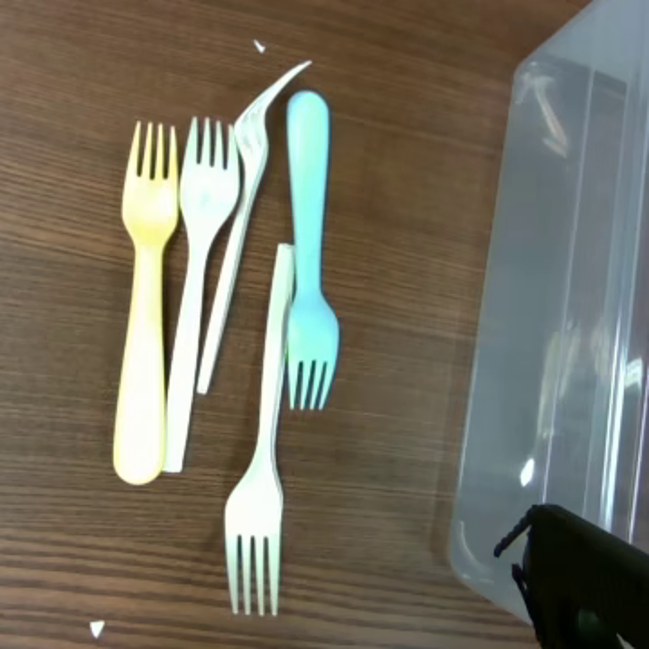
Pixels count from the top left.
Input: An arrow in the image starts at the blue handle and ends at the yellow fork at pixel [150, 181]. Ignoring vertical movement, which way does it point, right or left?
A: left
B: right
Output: A
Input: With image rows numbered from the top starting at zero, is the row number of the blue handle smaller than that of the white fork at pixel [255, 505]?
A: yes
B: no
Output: A
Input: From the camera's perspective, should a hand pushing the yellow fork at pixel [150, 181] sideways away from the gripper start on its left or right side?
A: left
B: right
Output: B
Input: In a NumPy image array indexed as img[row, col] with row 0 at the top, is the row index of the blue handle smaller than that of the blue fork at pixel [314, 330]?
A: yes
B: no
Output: A
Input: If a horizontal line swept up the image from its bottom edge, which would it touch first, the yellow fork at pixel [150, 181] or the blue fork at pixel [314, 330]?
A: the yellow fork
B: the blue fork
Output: B
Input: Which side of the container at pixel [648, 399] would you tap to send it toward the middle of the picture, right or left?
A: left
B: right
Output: B
